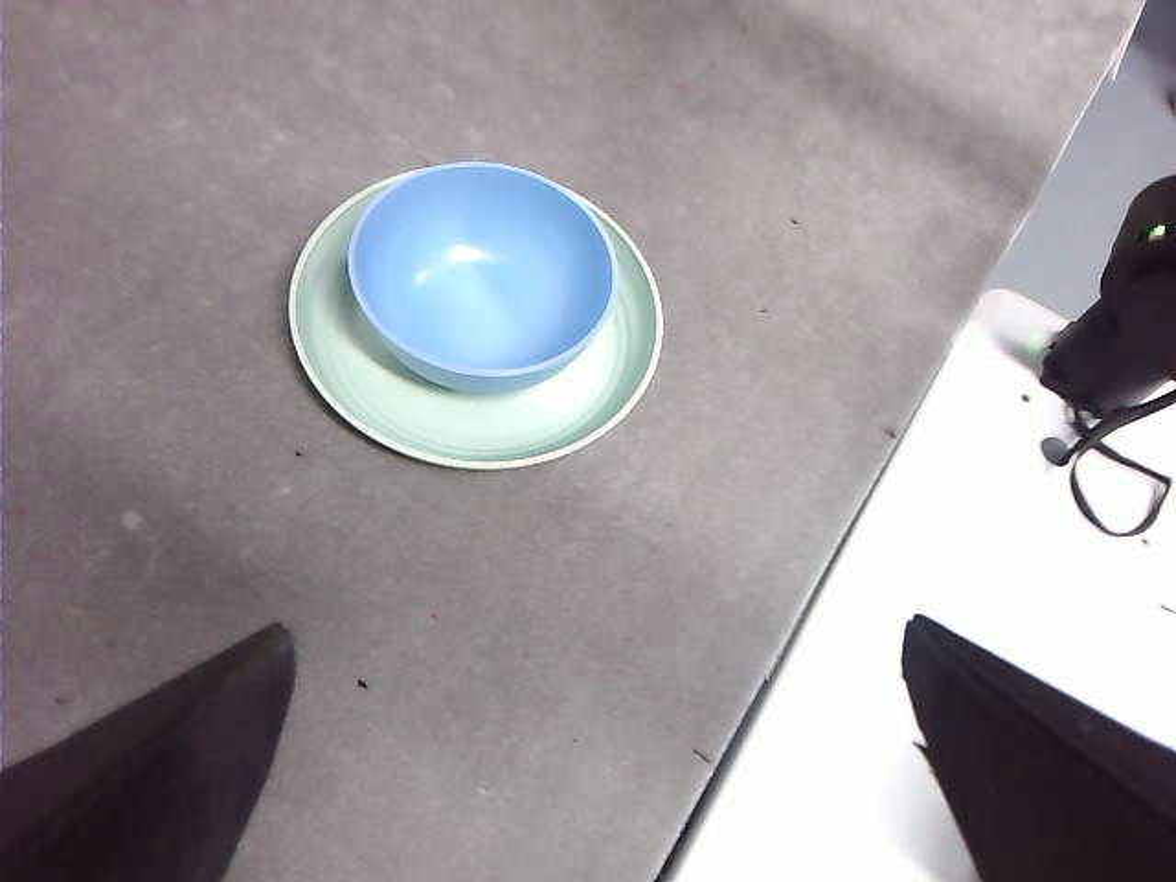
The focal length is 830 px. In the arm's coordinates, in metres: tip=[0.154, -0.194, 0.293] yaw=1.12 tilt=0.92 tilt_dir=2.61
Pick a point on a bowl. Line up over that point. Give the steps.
Bowl: at (482, 274)
Going straight down, the gripper lands at: (536, 858)
Error right in the image ≈ -0.044 m
Error up in the image ≈ 0.303 m
Image right, in the arm's axes = (cos(yaw), sin(yaw)) = (cos(1.12), sin(1.12)) = (0.436, 0.900)
Image up, in the arm's axes = (-sin(yaw), cos(yaw)) = (-0.900, 0.436)
Move = error right · image right + error up · image up = -0.044 · (0.436, 0.900) + 0.303 · (-0.900, 0.436) = (-0.292, 0.093) m
New position = tip + move = (0.154, -0.194) + (-0.292, 0.093) = (-0.138, -0.101) m
Distance to move = √((-0.292)² + 0.093²) = 0.306 m
Lined up to begin with (within 0.02 m)? 0.306 ≥ 0.02, so no
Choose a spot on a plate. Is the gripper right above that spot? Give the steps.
Plate: at (592, 390)
Going straight down, the gripper lands at: (536, 858)
Error right in the image ≈ 0.022 m
Error up in the image ≈ 0.233 m
Image right, in the arm's axes = (cos(yaw), sin(yaw)) = (cos(1.12), sin(1.12)) = (0.436, 0.900)
Image up, in the arm's axes = (-sin(yaw), cos(yaw)) = (-0.900, 0.436)
Move = error right · image right + error up · image up = 0.022 · (0.436, 0.900) + 0.233 · (-0.900, 0.436) = (-0.200, 0.121) m
New position = tip + move = (0.154, -0.194) + (-0.200, 0.121) = (-0.046, -0.073) m
Distance to move = √((-0.200)² + 0.121²) = 0.234 m
Lined up (within 0.02 m)? 0.234 ≥ 0.02, so no
